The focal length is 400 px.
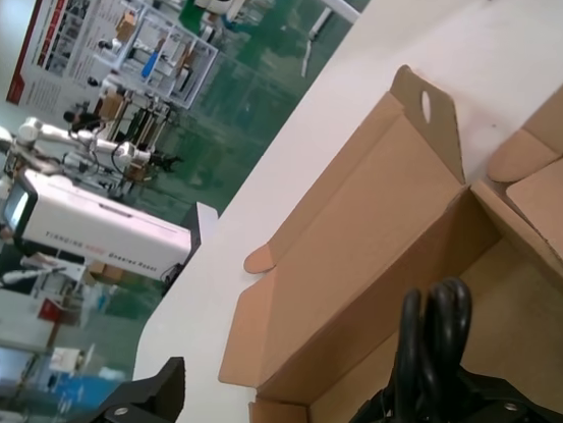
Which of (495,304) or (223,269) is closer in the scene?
(495,304)

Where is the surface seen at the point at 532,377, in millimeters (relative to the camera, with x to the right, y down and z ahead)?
(133, 88, 206)

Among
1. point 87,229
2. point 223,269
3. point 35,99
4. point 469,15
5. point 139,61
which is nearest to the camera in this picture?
point 469,15

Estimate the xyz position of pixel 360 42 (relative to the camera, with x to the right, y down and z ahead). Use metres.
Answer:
(0.104, -0.222, 0.517)

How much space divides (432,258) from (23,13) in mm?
7833

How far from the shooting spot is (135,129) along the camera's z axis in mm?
6310

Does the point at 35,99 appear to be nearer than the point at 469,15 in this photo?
No

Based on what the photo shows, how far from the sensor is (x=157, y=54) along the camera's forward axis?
567.4cm

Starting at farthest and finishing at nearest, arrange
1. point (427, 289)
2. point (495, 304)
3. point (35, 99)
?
point (35, 99)
point (427, 289)
point (495, 304)

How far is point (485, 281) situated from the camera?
0.249 m

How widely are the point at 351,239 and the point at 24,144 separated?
2.508 m

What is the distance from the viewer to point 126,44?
5.663m

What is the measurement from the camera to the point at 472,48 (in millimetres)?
334

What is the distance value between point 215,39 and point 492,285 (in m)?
6.046

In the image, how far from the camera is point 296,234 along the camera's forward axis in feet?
1.523

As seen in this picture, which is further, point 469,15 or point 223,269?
point 223,269

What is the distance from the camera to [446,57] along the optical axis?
36.0 centimetres

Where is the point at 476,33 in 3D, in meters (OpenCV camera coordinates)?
(0.170, -0.155, 0.337)

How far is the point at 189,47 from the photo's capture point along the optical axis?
18.545 feet

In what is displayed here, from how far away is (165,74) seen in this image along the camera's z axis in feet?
19.071

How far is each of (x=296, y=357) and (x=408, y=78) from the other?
0.856ft

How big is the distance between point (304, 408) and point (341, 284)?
0.119 m

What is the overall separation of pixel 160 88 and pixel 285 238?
5.971m
